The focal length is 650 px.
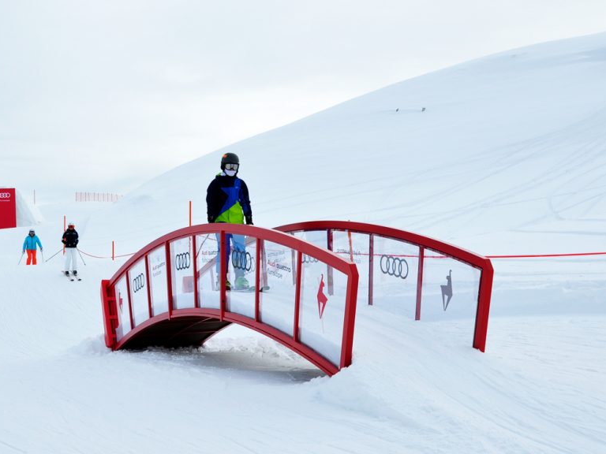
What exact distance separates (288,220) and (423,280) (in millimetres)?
16915

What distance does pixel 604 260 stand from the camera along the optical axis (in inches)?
460

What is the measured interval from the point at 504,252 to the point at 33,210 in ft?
108

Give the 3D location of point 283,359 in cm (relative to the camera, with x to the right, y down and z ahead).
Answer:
(-28, 194, 951)

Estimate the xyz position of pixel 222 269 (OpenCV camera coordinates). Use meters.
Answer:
(-0.98, 0.53, 7.95)

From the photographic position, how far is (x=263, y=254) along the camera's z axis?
733 cm

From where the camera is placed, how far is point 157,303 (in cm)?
922

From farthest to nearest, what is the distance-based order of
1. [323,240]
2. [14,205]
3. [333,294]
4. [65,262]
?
[14,205]
[65,262]
[323,240]
[333,294]

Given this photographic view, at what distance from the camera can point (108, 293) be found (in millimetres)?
10712

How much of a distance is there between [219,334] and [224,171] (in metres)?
5.11

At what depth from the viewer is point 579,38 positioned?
156ft

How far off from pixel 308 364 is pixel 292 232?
198cm

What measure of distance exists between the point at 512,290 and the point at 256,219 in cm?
1526

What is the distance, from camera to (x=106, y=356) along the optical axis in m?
9.53

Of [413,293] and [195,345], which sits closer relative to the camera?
[413,293]

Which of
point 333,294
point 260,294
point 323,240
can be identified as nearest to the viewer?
point 333,294

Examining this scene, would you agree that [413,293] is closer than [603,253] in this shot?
Yes

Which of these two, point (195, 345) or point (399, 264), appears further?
point (195, 345)

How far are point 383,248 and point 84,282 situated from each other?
37.6 ft

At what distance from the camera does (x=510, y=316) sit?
369 inches

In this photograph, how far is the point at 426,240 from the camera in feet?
23.2

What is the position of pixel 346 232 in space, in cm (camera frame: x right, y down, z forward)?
(57, 8, 862)

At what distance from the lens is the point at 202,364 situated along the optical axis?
886cm
